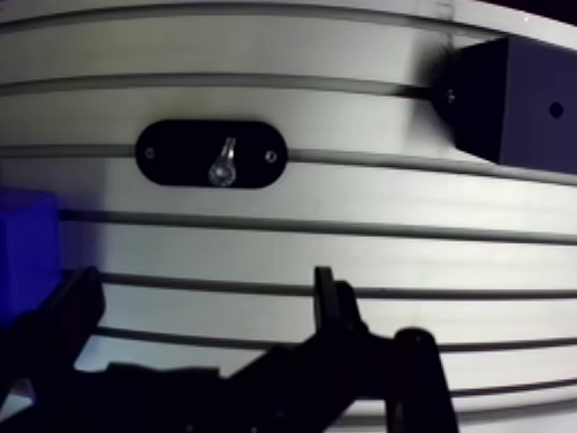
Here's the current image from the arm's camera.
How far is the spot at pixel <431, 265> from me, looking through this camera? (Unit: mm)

Roughly 321 mm

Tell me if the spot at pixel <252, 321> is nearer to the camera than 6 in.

No

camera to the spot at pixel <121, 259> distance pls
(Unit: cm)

Roughly 32.1 cm

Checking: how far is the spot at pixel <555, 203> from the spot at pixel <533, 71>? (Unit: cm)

Roughly 13.9 cm

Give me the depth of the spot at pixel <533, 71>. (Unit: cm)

Roughly 21.4 cm

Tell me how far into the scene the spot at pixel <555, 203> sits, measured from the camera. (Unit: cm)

Roughly 30.7 cm

